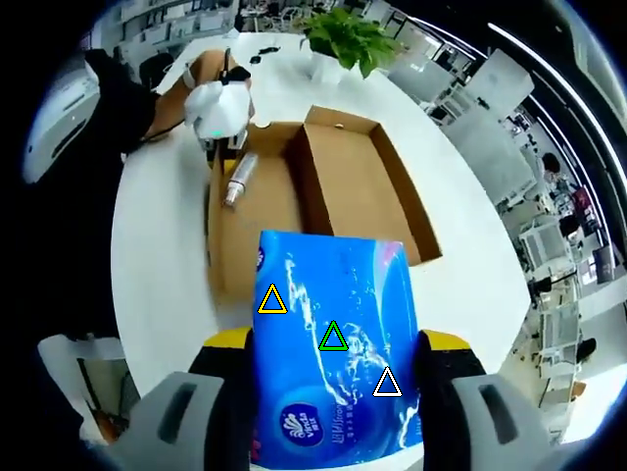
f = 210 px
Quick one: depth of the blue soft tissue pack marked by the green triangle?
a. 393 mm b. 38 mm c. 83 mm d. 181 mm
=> c
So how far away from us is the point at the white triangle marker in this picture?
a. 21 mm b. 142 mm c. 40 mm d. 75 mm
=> d
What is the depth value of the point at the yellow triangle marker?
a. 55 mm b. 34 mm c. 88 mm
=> c
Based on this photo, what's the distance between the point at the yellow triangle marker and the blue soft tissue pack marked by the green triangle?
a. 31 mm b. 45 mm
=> a
